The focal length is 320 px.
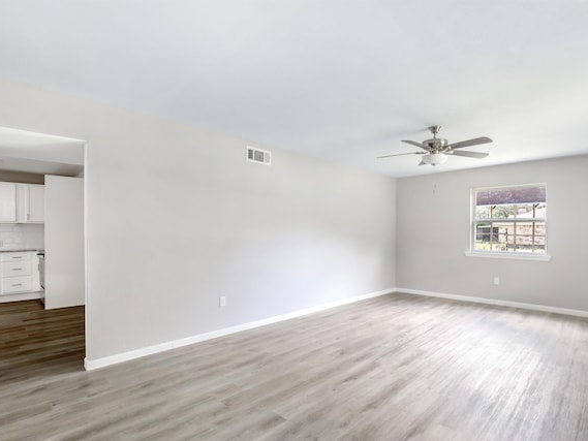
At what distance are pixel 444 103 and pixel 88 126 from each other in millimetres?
3342

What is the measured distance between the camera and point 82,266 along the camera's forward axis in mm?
5709

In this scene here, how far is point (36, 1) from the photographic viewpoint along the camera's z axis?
179 centimetres

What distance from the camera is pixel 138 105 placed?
3.23 m

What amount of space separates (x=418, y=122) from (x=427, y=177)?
3357 mm

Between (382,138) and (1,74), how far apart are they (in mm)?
3758

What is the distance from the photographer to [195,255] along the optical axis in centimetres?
381

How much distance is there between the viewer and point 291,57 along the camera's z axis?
225cm

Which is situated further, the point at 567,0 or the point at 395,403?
the point at 395,403

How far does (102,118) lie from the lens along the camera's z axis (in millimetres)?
3194

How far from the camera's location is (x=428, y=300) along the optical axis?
6033mm

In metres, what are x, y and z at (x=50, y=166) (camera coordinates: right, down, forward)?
(-4.07, -0.90, 5.60)

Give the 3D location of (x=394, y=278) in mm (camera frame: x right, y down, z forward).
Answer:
(2189, 1260, 6957)

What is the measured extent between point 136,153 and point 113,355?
6.58 ft

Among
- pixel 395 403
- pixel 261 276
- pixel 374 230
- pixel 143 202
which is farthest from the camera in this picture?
pixel 374 230

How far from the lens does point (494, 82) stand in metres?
2.52

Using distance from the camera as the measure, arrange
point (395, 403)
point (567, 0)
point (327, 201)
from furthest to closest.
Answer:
point (327, 201) > point (395, 403) > point (567, 0)

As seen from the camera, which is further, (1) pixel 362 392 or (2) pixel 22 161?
(2) pixel 22 161

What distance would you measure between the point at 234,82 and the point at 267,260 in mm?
2530

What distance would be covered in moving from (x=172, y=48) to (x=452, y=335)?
4207 millimetres

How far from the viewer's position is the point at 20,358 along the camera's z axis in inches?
131

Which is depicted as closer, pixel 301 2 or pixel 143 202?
pixel 301 2

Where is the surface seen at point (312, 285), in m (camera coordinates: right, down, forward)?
(0.31, 1.05, 5.19)
